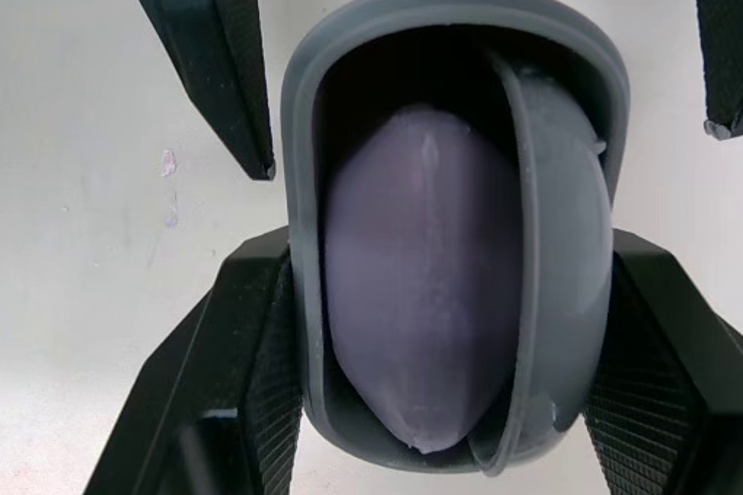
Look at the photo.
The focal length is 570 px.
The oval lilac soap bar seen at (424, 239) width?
2 centimeters.
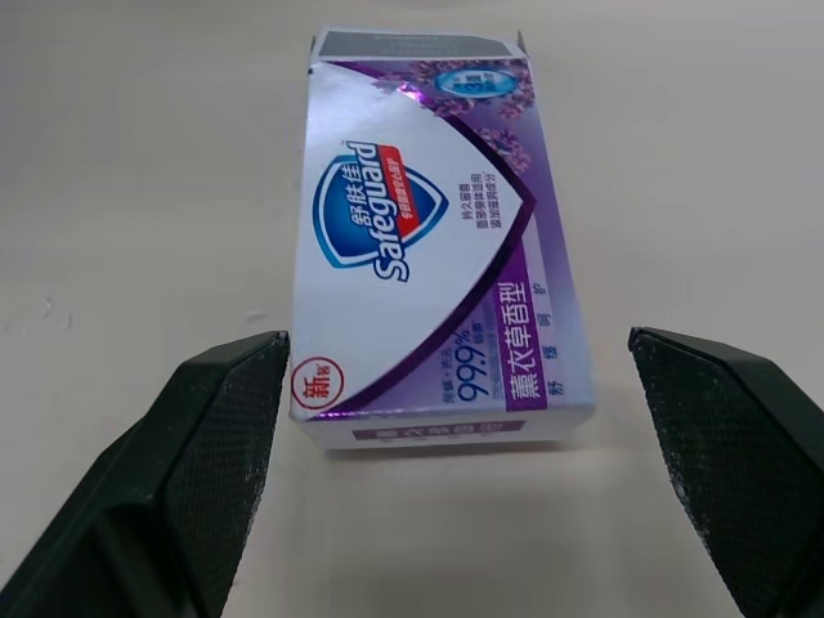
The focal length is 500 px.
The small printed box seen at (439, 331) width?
6 centimeters.
